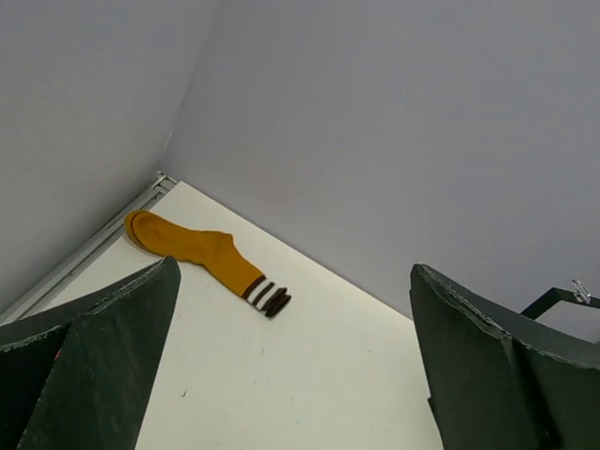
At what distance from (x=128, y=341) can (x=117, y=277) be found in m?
0.57

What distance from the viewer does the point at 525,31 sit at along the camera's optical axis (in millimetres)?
560

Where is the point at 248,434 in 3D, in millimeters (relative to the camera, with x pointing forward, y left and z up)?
(559, 71, -289)

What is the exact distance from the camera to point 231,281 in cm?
72.2

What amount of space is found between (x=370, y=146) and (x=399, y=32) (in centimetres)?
18.8

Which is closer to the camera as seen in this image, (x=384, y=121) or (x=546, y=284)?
(x=384, y=121)

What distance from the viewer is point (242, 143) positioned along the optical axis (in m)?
0.78

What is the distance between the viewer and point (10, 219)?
0.45 metres

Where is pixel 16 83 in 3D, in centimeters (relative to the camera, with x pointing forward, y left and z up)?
(34.9, 24.4, 12.2)

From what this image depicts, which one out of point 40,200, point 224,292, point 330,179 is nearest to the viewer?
point 40,200

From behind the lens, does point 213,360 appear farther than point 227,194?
No

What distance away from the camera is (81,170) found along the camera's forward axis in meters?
0.54

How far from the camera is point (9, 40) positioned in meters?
0.32

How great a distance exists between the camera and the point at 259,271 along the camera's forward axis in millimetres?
765

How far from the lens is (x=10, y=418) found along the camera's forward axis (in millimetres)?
69

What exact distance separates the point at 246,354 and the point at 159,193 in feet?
1.22

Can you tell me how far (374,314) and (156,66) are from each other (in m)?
0.61

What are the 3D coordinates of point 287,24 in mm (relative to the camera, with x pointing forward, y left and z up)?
(638, 20, 320)

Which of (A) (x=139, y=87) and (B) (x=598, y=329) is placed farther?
(B) (x=598, y=329)

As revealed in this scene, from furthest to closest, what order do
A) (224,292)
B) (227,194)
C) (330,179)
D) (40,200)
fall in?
(227,194) → (330,179) → (224,292) → (40,200)

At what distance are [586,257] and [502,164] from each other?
0.25 meters

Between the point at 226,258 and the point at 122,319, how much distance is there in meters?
0.65

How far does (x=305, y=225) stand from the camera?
0.84 m
